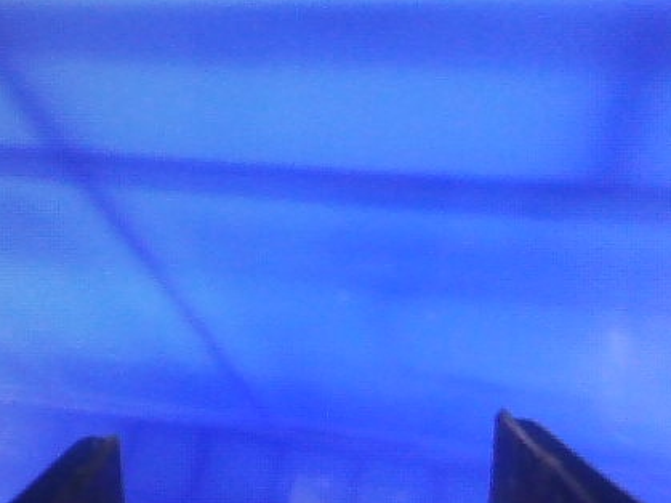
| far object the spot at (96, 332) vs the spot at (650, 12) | the spot at (96, 332) |
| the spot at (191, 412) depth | 21 cm |
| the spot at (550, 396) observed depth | 16 cm |
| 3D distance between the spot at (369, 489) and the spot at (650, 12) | 16 cm |
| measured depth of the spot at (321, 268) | 13 cm |
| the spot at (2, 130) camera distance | 11 cm |
